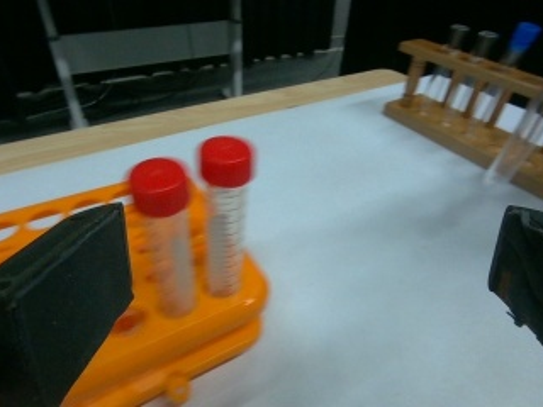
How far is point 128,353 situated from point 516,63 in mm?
383

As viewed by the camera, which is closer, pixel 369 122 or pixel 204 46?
pixel 369 122

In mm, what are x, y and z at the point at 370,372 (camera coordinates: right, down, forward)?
(53, 91, 197)

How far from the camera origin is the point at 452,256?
10.52 inches

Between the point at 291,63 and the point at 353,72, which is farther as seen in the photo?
the point at 291,63

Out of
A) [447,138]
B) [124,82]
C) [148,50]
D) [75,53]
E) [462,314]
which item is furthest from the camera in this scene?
[124,82]

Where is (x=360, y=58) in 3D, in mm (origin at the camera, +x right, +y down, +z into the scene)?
(341, -555, 1402)

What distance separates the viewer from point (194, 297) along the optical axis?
16.2cm

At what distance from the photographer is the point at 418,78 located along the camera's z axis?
0.413 m

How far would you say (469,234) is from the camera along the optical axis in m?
0.287

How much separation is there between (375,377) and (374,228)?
0.120 metres

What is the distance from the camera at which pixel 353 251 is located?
26.6cm

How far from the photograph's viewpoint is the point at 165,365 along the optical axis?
16.7 cm

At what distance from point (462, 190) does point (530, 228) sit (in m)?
0.287

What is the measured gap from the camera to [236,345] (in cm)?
18.5

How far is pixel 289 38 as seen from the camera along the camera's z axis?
2.388 m

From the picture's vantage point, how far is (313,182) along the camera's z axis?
13.05 inches

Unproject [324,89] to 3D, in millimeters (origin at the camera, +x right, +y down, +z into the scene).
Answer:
(81, -173, 555)

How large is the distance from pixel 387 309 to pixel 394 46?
1240 millimetres

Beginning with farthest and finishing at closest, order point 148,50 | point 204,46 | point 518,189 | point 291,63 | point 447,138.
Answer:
point 291,63, point 204,46, point 148,50, point 447,138, point 518,189

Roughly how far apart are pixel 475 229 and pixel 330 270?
133 mm

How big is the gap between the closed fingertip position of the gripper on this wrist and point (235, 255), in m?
0.056

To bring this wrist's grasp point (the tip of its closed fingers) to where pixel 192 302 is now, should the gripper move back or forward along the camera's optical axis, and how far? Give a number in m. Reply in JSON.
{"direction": "forward", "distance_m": 0.049}

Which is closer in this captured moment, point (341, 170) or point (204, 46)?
point (341, 170)

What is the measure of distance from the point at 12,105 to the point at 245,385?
157.6cm

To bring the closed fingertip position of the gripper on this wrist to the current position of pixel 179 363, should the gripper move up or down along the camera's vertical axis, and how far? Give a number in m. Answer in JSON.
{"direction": "down", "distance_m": 0.067}

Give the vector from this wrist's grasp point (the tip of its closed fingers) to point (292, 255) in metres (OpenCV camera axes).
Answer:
(0.004, 0.029, 0.147)
